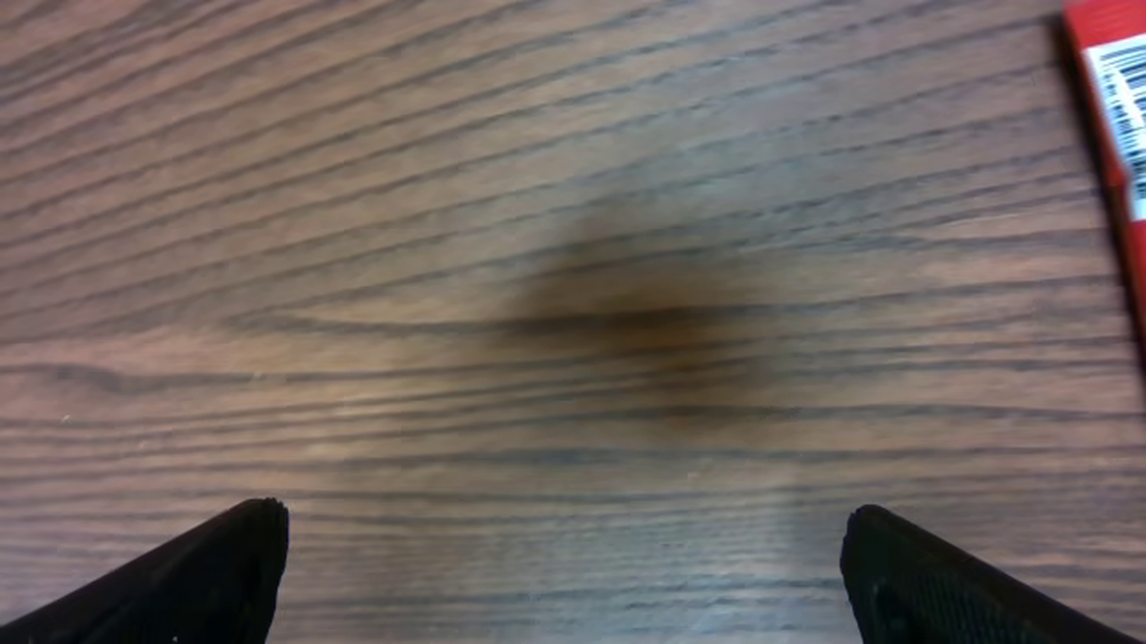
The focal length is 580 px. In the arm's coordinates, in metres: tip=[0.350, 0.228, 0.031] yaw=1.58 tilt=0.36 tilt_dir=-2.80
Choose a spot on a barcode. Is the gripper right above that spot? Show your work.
Barcode: at (1116, 59)
Going straight down, the gripper lands at: (588, 459)
Gap right in the image ≈ 0.096 m
Gap up in the image ≈ 0.080 m
Image right, in the arm's axes = (cos(yaw), sin(yaw)) = (cos(1.58), sin(1.58)) = (-0.009, 1.000)
Image up, in the arm's axes = (-sin(yaw), cos(yaw)) = (-1.000, -0.009)
Move = gap right × image right + gap up × image up = 0.096 × (-0.009, 1.000) + 0.080 × (-1.000, -0.009) = (-0.081, 0.095) m
Goal = tip + move = (0.350, 0.228) + (-0.081, 0.095) = (0.269, 0.323) m
Length of the move = √((-0.081)² + 0.095²) = 0.125 m
Lined up (within 0.02 m)? 0.125 ≥ 0.02, so no
